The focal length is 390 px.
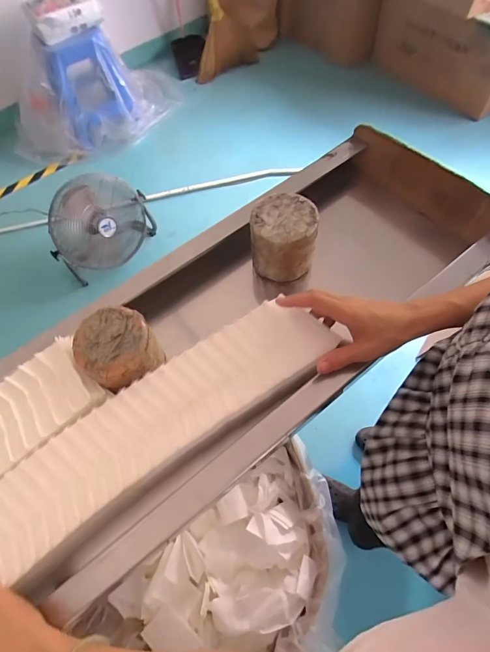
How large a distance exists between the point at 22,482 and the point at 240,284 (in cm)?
43.1

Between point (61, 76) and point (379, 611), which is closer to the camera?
point (379, 611)

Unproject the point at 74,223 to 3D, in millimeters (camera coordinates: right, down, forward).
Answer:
(-745, -449, 1709)

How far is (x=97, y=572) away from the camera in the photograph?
1.279ft

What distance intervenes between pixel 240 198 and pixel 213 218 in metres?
0.19

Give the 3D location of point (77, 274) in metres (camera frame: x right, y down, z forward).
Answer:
(-0.762, -0.236, 1.780)

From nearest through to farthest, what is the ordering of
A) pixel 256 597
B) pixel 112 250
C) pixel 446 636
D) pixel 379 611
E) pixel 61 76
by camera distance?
pixel 446 636
pixel 256 597
pixel 379 611
pixel 112 250
pixel 61 76

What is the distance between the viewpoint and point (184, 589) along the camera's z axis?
821 millimetres

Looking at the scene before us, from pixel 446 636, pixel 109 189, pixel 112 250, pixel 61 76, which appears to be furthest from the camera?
pixel 61 76

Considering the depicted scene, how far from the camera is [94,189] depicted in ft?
5.35

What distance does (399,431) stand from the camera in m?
0.47

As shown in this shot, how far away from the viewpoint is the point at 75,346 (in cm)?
46.5

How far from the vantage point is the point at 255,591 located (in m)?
0.77

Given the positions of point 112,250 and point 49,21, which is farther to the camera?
point 49,21

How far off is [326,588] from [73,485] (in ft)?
1.85

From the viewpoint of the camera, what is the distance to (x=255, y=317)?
500 millimetres

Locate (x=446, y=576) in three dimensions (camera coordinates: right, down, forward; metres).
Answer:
(0.230, 0.287, 0.447)

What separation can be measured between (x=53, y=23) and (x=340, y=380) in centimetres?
252.1

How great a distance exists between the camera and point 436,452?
41.7cm

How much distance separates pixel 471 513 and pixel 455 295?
0.26 m

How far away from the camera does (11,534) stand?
39.6 centimetres

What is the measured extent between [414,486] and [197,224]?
6.406ft

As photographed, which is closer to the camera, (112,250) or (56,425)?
(56,425)
